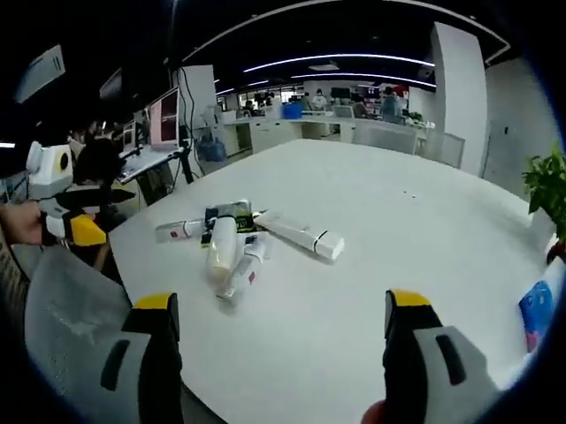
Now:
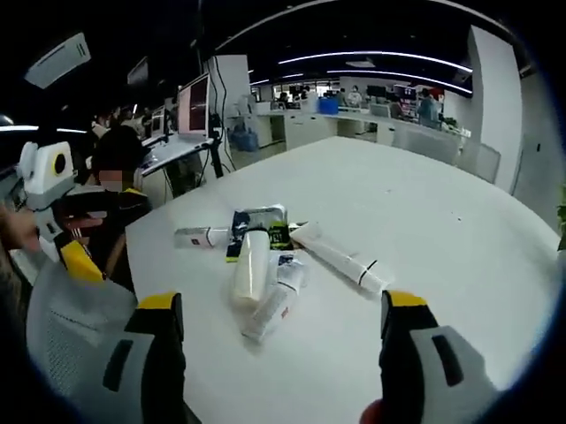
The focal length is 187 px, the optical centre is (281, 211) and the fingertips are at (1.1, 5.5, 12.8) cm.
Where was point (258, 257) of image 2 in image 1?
[227, 236]
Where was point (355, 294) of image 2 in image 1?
[312, 260]
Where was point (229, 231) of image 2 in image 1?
[202, 223]
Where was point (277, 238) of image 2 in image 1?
[243, 224]
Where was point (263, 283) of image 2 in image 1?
[231, 257]
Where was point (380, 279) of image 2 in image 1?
[332, 246]
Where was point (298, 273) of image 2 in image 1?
[261, 247]
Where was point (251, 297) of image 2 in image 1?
[222, 265]
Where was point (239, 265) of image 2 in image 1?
[211, 247]
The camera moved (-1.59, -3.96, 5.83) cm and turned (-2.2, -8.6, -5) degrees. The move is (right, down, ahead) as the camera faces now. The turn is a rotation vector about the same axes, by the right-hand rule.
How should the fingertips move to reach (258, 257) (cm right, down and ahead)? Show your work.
Match in image 1: (227, 236)
Lens distortion: small
With the camera's turn undone = (227, 236) rotated by (2.2, 8.6, 5) degrees = (255, 225)
Parallax in y = 225 - 257 = -32 px
Pixels from centre = 225 - 211 = 14 px
Depth = (focal length * move down - pixels from centre * move ahead) / parallax = (187 * (-3.96) - 14 * 5.83) / (-32) = (-740.52 - 81.62) / (-32) = -822.14 / (-32) = 25.7 cm
Right of the camera ~ -3.3 cm
Down from the camera ~ 6.5 cm
Offset = (right, down, depth) - fingertips = (-3.3, 6.5, 25.7) - (1.1, 5.5, 12.8) = (-4.4, 1.0, 12.9) cm
Between the fingers? no
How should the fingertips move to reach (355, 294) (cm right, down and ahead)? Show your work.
Match in image 1: (312, 260)
Lens distortion: too large to triangulate
Estimated depth ~ 22.3 cm
Right of the camera ~ 10.2 cm
Down from the camera ~ 11.4 cm
Offset = (right, down, depth) - fingertips = (10.2, 11.4, 22.3) - (1.1, 5.5, 12.8) = (9.1, 5.9, 9.5) cm
Between the fingers? no
